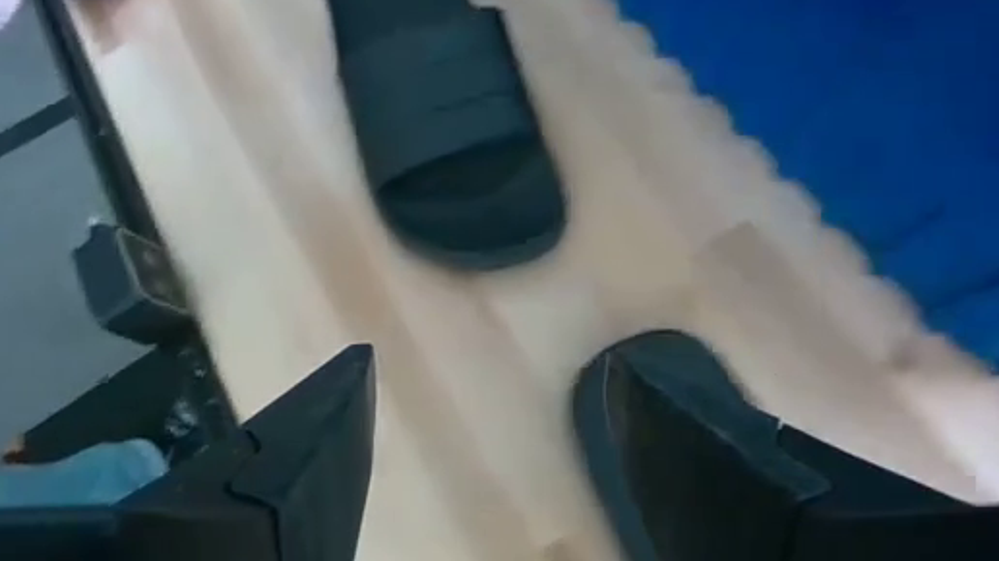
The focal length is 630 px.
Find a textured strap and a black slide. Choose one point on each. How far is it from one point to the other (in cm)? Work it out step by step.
Textured strap: at (434, 86), depth ~ 29.7 cm
Black slide: at (463, 182), depth ~ 30.2 cm
Difference across the image ~ 4.7 cm
Depth difference = 30.2 - 29.7 = 0.5 cm
Straight-line distance = sqrt(difference across the image**2 + depth difference**2) = sqrt(4.7**2 + 0.5**2) = 4.7 cm
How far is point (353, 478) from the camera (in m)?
0.089
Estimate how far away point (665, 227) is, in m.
0.320
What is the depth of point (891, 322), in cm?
29.1
